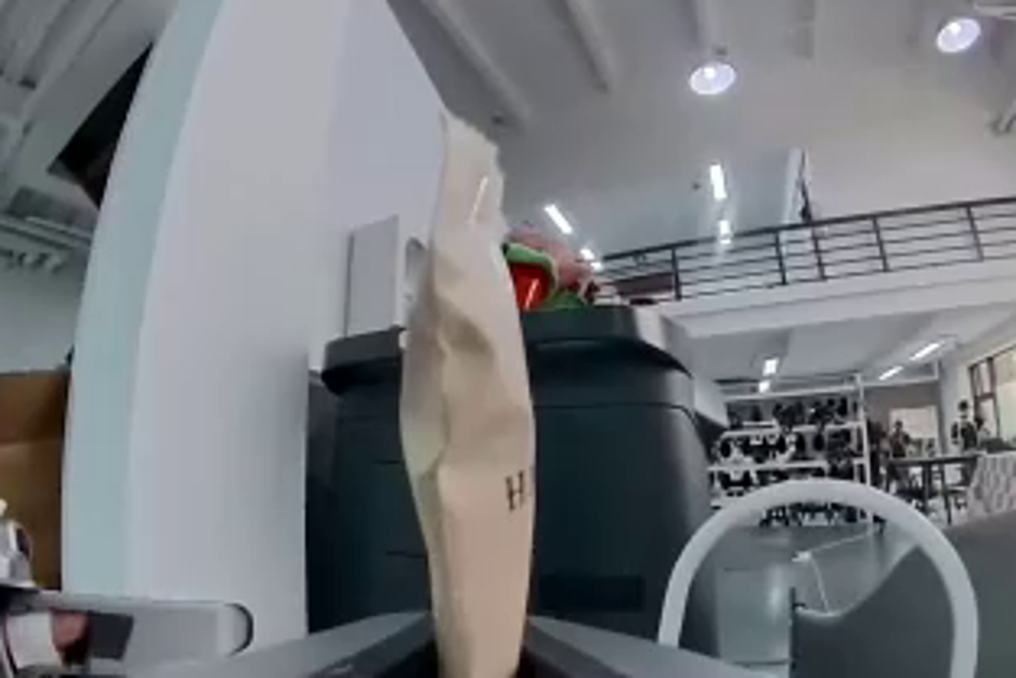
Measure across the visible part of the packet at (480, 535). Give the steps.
Actual size ≈ 2.0 cm
Endpoints: (423, 535), (530, 535)
Size in the image = 530 - 423 = 107 px
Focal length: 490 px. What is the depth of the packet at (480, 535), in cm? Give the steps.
Depth = focal length · actual size / size in the image = 490 · 2.0 / 107 = 9.2 cm
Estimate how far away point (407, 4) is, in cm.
457.9
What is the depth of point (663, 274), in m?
5.86
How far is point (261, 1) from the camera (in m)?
0.59
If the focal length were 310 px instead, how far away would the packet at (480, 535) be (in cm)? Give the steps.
Depth = focal length · actual size / size in the image = 310 · 2.0 / 107 = 5.8 cm
